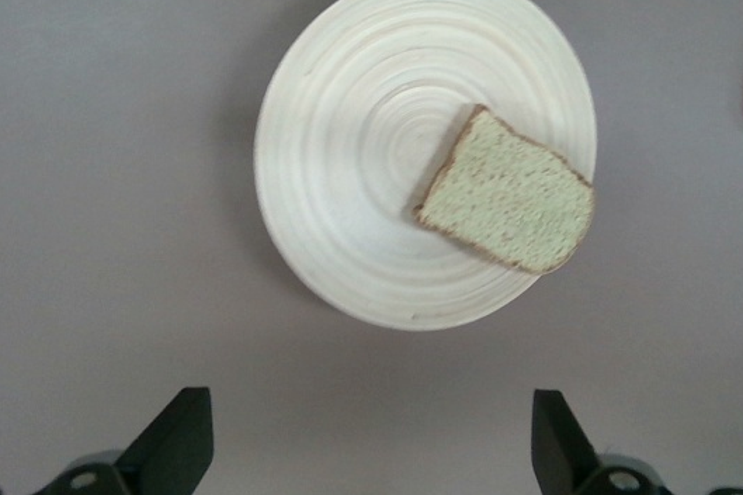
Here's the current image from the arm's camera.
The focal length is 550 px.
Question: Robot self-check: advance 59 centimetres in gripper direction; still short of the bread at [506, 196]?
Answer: no

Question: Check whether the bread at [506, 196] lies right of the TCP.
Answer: yes

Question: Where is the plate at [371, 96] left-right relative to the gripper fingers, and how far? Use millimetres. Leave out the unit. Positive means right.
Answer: -19

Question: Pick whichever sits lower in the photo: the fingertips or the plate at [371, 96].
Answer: the fingertips

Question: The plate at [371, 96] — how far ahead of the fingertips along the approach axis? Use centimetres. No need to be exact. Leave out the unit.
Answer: 31

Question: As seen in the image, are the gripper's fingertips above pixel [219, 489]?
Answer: yes

